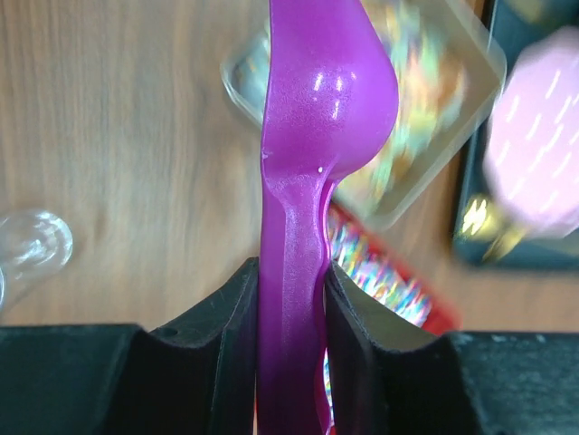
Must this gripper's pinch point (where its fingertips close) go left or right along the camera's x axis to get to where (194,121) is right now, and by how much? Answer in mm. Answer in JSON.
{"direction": "left", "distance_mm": 88}

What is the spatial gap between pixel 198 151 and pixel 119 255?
115 millimetres

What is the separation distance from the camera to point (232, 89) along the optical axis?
0.311m

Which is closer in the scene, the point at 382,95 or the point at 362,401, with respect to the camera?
the point at 362,401

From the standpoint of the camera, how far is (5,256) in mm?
293

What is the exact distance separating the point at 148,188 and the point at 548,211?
1.381 ft

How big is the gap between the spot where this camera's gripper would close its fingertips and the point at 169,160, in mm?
209

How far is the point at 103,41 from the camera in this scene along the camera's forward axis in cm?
28.6

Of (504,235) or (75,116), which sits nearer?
(75,116)

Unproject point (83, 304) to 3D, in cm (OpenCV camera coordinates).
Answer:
(-18.9, 7.2, 31.3)

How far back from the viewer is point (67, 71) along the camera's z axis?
283 mm

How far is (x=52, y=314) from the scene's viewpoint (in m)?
0.309

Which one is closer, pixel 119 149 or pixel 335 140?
pixel 335 140

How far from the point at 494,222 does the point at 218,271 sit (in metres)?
0.296

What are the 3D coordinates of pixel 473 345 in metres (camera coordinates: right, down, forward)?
(0.016, 0.011, 0.033)

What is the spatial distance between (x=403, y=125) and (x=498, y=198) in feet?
0.437

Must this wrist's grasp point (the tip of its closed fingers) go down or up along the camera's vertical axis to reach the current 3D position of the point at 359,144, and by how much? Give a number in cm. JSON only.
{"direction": "up", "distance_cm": 4.5}

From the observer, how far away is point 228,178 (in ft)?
1.065

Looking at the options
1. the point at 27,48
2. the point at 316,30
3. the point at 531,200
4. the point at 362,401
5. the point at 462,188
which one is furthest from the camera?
the point at 531,200

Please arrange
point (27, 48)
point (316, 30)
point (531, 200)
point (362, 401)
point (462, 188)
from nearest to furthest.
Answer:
point (362, 401), point (316, 30), point (27, 48), point (462, 188), point (531, 200)

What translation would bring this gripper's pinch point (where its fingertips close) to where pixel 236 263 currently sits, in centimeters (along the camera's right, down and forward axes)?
(-5.6, 2.0, 18.9)

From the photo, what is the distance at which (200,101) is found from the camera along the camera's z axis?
12.17 inches

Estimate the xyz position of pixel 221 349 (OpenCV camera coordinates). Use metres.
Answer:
(-0.014, 0.023, 0.064)

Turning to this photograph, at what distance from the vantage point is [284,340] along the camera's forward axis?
0.366ft

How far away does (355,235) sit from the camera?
34.3 cm

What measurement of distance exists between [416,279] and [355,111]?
12.00 inches

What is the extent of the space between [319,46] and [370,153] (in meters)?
0.040
